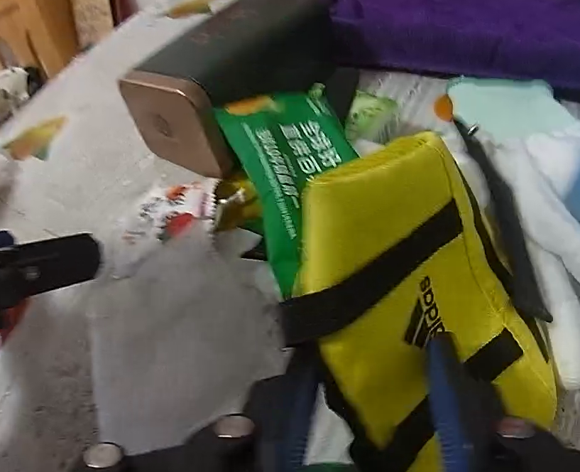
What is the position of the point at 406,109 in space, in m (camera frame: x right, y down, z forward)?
(0.070, -0.079, 0.257)

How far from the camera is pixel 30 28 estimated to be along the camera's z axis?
0.833 m

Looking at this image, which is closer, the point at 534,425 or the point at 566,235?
the point at 534,425

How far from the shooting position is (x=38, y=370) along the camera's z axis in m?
0.197

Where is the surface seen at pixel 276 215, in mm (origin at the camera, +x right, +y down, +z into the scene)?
(-5, -7, 157)

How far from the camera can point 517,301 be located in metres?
0.129

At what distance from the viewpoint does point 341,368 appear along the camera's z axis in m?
0.106

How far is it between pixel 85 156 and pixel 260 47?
0.169 meters

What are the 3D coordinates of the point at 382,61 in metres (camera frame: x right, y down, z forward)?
(0.061, -0.121, 0.281)

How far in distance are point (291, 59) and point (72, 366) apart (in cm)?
20.9

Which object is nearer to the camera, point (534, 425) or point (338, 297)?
point (534, 425)

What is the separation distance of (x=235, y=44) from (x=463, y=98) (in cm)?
13.7

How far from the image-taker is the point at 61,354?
0.657 feet

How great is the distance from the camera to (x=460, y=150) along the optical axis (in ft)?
0.525

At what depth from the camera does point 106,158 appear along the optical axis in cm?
29.9

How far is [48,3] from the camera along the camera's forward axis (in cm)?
77.1

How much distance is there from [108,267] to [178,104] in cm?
9.5

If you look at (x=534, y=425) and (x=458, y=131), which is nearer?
(x=534, y=425)

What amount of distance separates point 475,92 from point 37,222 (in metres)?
0.302

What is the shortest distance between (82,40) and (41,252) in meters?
0.936

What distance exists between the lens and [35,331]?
213 mm

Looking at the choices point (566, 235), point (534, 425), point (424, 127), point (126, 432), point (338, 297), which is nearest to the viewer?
point (534, 425)

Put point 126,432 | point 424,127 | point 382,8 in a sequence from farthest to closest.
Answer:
point 382,8
point 424,127
point 126,432
